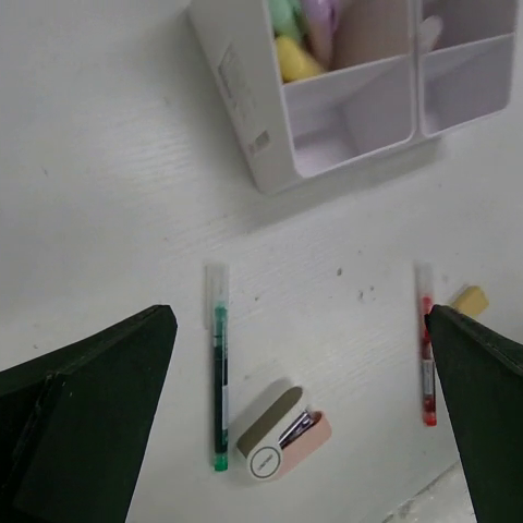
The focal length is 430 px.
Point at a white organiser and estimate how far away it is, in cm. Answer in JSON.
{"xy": [391, 97], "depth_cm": 28.3}
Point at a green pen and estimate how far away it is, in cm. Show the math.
Position in the image: (217, 271)
Edges: (217, 264), (217, 471)
Span in pixels = 471 - 264 = 207 px
Actual span ≈ 13.9 cm
Distance from the camera = focal length · actual span / span in pixels = 430 · 13.9 / 207 = 28.9 cm
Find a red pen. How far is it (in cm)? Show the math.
Position in the image: (422, 269)
Edges: (423, 263), (429, 426)
Span in pixels = √((429 - 423)² + (426 - 263)²) = 163 px
Actual span ≈ 14.0 cm
Distance from the camera = focal length · actual span / span in pixels = 430 · 14.0 / 163 = 36.9 cm
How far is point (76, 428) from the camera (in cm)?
9.0
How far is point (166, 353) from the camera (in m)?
0.142
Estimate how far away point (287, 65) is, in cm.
22.0
